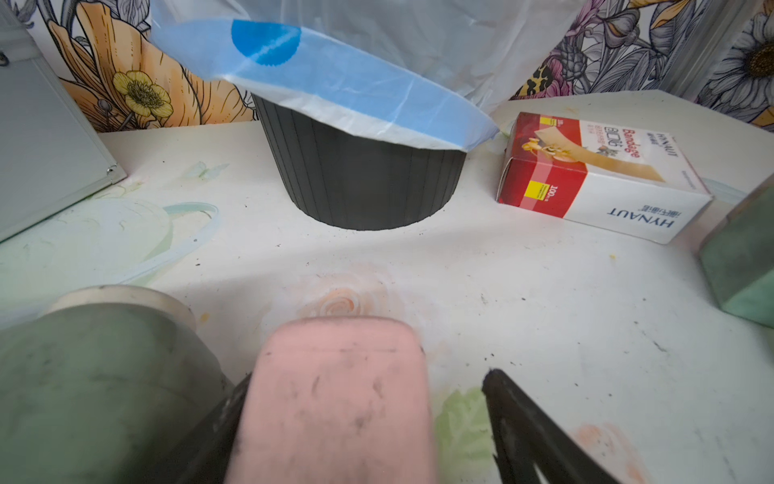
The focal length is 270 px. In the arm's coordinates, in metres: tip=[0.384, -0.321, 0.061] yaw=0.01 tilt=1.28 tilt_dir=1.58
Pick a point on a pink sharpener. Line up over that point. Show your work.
Pink sharpener: at (335, 398)
Going straight down, the gripper lands at: (379, 388)
Offset right in the picture ≈ -0.010 m
Offset up in the picture ≈ -0.010 m
Picture right, in the arm's axes = (cos(yaw), sin(yaw)) = (cos(0.01), sin(0.01)) = (1.000, 0.010)
Picture up, in the arm's axes = (-sin(yaw), cos(yaw)) = (-0.010, 1.000)
Move = offset right × picture right + offset up × picture up = -0.010 × (1.000, 0.010) + (-0.010) × (-0.010, 1.000) = (-0.010, -0.010) m
Goal = tip + move = (0.384, -0.321) + (-0.010, -0.010) = (0.374, -0.331) m
Length of the move = √((-0.010)² + (-0.010)²) = 0.014 m
Lined up before moving (within 0.02 m)? 0.014 < 0.02, so yes
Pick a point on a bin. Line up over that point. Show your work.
Bin: at (363, 180)
Going straight down, the gripper lands at: (379, 388)
Offset right in the picture ≈ -0.010 m
Offset up in the picture ≈ 0.132 m
Picture right, in the arm's axes = (cos(yaw), sin(yaw)) = (cos(0.01), sin(0.01)) = (1.000, 0.010)
Picture up, in the arm's axes = (-sin(yaw), cos(yaw)) = (-0.010, 1.000)
Move = offset right × picture right + offset up × picture up = -0.010 × (1.000, 0.010) + 0.132 × (-0.010, 1.000) = (-0.011, 0.132) m
Goal = tip + move = (0.384, -0.321) + (-0.011, 0.132) = (0.373, -0.189) m
Length of the move = √((-0.011)² + 0.132²) = 0.132 m
Lined up before moving (within 0.02 m)? 0.132 ≥ 0.02, so no
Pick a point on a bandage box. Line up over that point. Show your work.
Bandage box: at (603, 176)
Going straight down, the gripper lands at: (379, 388)
Offset right in the picture ≈ 0.173 m
Offset up in the picture ≈ 0.143 m
Picture right, in the arm's axes = (cos(yaw), sin(yaw)) = (cos(0.01), sin(0.01)) = (1.000, 0.010)
Picture up, in the arm's axes = (-sin(yaw), cos(yaw)) = (-0.010, 1.000)
Move = offset right × picture right + offset up × picture up = 0.173 × (1.000, 0.010) + 0.143 × (-0.010, 1.000) = (0.172, 0.145) m
Goal = tip + move = (0.384, -0.321) + (0.172, 0.145) = (0.556, -0.176) m
Length of the move = √(0.172² + 0.145²) = 0.225 m
Lined up before moving (within 0.02 m)? 0.225 ≥ 0.02, so no
